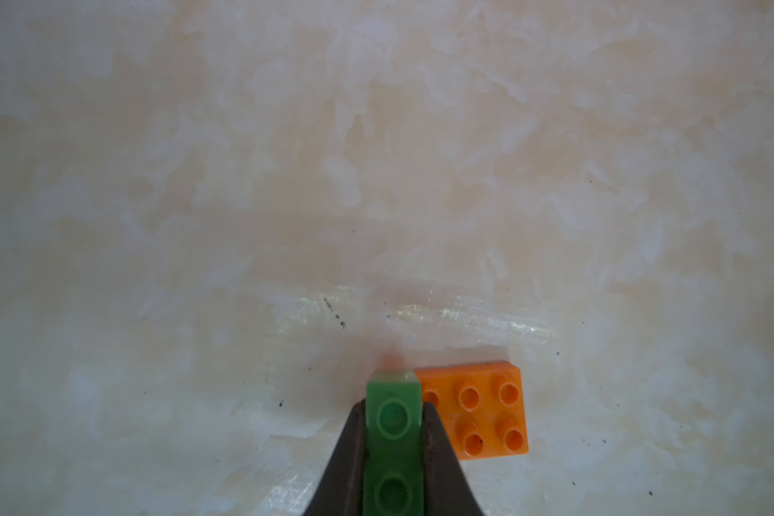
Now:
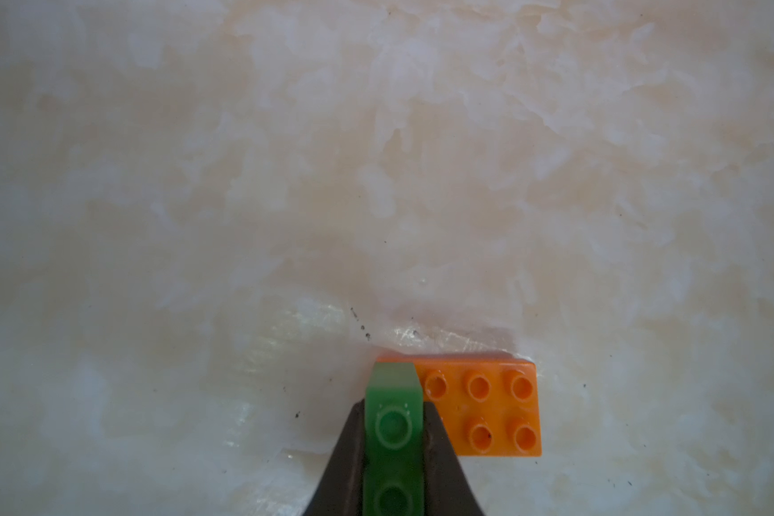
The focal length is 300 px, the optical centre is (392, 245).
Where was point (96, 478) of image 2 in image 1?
[100, 475]
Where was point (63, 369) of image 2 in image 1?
[58, 380]
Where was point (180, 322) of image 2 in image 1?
[161, 326]
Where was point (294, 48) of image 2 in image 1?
[247, 40]
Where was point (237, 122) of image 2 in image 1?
[197, 124]
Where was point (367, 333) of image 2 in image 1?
[342, 321]
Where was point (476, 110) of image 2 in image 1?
[438, 87]
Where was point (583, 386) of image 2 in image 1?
[557, 354]
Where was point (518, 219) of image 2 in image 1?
[486, 196]
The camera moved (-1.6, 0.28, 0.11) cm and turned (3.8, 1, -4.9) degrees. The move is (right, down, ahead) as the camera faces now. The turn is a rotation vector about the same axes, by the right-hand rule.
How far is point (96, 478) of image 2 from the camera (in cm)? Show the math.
Same point in image 1: (100, 475)
Lens distortion: small, but non-square pixels can throw off triangulation
Depth by eye ≈ 10.9 cm
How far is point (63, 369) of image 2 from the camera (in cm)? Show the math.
Same point in image 1: (58, 380)
Lens distortion: small, but non-square pixels can throw off triangulation
Depth by eye ≈ 11.4 cm
